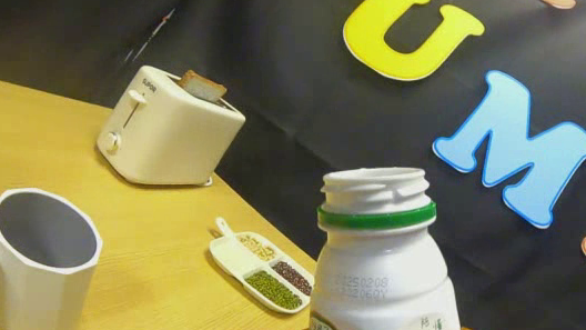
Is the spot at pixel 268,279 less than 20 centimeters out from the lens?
no
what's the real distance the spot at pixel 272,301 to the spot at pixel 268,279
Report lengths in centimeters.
4.3
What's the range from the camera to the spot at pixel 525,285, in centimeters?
62.3
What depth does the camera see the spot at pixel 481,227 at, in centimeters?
66.4
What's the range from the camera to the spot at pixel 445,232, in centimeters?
68.6
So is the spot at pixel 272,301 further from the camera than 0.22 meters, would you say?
yes
